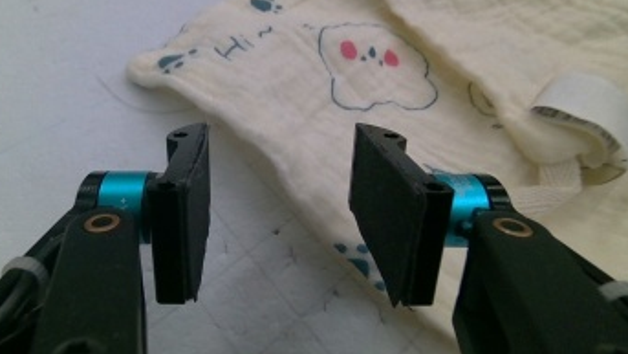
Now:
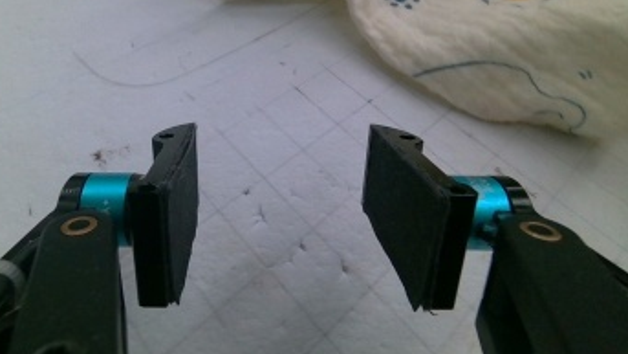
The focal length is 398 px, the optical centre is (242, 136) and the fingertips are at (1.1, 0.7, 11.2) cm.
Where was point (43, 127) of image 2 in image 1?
[66, 158]
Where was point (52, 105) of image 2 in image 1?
[75, 134]
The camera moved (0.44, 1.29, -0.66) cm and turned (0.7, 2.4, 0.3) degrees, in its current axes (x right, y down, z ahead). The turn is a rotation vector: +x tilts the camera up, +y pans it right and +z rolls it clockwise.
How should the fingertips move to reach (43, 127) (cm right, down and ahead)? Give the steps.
Match in image 1: (66, 158)
Lens distortion: small
Without the rotation = (66, 158) rotated by (-0.7, -2.4, -0.3) degrees = (46, 164)
Disparity in y = 164 − 127 = 37 px
Pixels from centre = 164 − 136 = 28 px
Depth = (focal length × move down − pixels from centre × move ahead) / disparity = (398 × 1.29 − 28 × (-0.66)) / 37 = (513.42 − (-18.48)) / 37 = 531.9 / 37 = 14.4 cm
Right of the camera = (x − centre x) × depth / focal length = (43 − 242) × 14.4 / 398 = -7.2 cm
Down from the camera = (y − centre y) × depth / focal length = (127 − 136) × 14.4 / 398 = -0.3 cm
Offset = (right, down, depth) − fingertips = (-7.2, -0.3, 14.4) − (1.1, 0.7, 11.2) = (-8.3, -1.0, 3.2) cm
Would the fingertips close on that exact spot? no
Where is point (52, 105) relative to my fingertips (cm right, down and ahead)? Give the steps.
Match in image 1: (75, 134)
Lens distortion: small
Without the rotation = (75, 134) rotated by (-0.7, -2.4, -0.3) degrees = (55, 140)
Disparity in y = 140 − 105 = 35 px
Pixels from centre = 140 − 136 = 4 px
Depth = (focal length × move down − pixels from centre × move ahead) / disparity = (398 × 1.29 − 4 × (-0.66)) / 35 = (513.42 − (-2.64)) / 35 = 516.06 / 35 = 14.7 cm
Right of the camera = (x − centre x) × depth / focal length = (52 − 242) × 14.7 / 398 = -7.0 cm
Down from the camera = (y − centre y) × depth / focal length = (105 − 136) × 14.7 / 398 = -1.1 cm
Offset = (right, down, depth) − fingertips = (-7.0, -1.1, 14.7) − (1.1, 0.7, 11.2) = (-8.1, -1.8, 3.5) cm
Would the fingertips close on that exact spot? no
